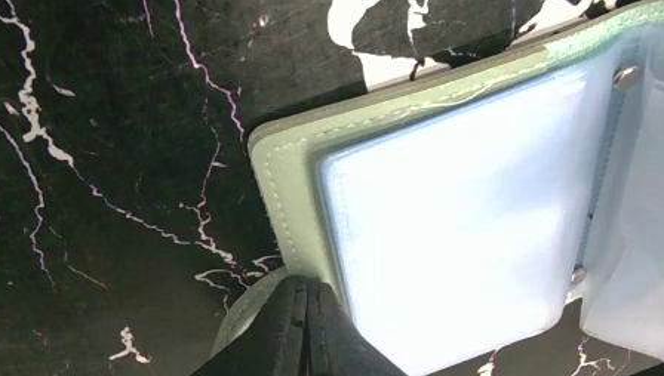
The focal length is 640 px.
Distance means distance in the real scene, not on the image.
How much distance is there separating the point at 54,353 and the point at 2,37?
0.258 ft

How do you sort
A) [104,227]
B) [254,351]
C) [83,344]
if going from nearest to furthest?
[254,351] → [104,227] → [83,344]

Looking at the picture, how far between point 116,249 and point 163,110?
3.4cm

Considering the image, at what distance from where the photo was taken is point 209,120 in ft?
0.369

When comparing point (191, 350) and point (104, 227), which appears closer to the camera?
point (104, 227)

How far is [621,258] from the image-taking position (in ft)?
0.535

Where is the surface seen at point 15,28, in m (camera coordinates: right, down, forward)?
(-0.045, -0.023, 0.091)

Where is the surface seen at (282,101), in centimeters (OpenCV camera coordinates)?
(-0.9, -1.5, 11.5)

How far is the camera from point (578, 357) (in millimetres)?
240

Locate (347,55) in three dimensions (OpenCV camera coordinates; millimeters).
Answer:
(3, -23, 113)

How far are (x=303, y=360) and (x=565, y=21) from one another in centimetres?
8.1

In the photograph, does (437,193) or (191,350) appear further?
(191,350)

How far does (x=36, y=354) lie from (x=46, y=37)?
79 mm

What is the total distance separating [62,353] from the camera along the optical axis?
5.58 inches

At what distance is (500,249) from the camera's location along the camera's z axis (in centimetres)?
15.8

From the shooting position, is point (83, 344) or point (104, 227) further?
point (83, 344)

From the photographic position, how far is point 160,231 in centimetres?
12.6

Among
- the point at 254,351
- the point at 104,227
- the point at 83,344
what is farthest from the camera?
the point at 83,344

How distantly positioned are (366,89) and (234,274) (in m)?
0.052

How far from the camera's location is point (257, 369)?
0.292ft

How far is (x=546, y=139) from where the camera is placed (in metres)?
0.136

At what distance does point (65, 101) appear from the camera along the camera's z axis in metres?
0.101

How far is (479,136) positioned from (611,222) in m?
0.054
